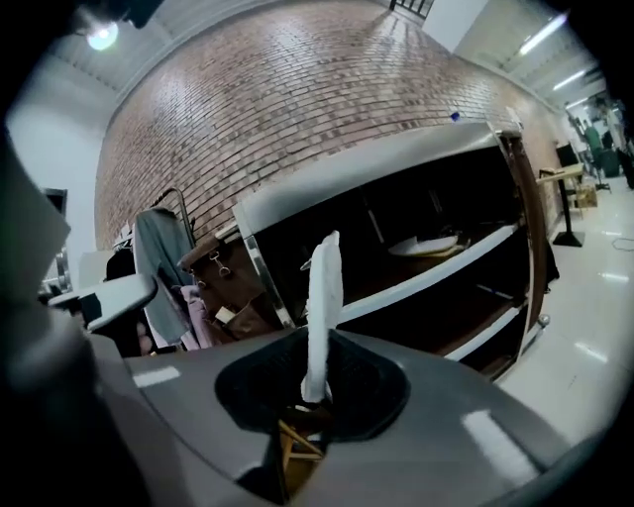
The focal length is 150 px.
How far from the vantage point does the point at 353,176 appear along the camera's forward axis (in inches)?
9.96

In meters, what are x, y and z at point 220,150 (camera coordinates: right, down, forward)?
(-0.611, -0.637, 0.708)

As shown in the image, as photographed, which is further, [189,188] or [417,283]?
[189,188]

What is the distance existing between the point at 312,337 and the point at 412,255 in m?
0.435

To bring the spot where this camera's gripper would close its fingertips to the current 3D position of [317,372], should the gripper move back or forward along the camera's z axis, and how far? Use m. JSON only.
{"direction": "back", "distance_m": 0.024}

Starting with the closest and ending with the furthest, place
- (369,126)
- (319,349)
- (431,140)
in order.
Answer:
(319,349) → (431,140) → (369,126)

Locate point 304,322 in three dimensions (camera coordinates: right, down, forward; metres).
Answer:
(-0.034, 0.154, 0.316)

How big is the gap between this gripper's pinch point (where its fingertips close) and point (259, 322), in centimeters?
25.5

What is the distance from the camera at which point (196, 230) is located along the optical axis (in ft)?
2.481

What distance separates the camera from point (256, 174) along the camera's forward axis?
0.721 m

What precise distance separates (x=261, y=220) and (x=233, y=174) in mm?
696

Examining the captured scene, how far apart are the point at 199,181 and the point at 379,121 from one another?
115.2 centimetres

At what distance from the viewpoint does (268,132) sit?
2.279 ft

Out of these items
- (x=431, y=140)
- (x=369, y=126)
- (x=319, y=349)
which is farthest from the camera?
(x=369, y=126)

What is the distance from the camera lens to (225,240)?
0.327m

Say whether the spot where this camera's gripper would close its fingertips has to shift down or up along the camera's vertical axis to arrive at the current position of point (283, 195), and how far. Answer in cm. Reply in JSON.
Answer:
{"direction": "up", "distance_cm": 16.3}

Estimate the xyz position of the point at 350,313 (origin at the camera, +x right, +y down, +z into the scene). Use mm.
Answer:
(66, 131, 310)

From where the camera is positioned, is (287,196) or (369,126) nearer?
(287,196)

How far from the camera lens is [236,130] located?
0.694m

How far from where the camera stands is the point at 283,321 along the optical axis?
29.9cm

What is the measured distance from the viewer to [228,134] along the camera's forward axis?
0.697m

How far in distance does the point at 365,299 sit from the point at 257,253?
0.251m

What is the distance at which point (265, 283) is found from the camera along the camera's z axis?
0.971 ft

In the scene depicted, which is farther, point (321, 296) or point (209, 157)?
point (209, 157)

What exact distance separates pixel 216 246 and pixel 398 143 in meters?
0.450

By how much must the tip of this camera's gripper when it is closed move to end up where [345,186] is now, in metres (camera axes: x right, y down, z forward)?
(0.053, -0.175, 0.150)

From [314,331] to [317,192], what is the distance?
0.235m
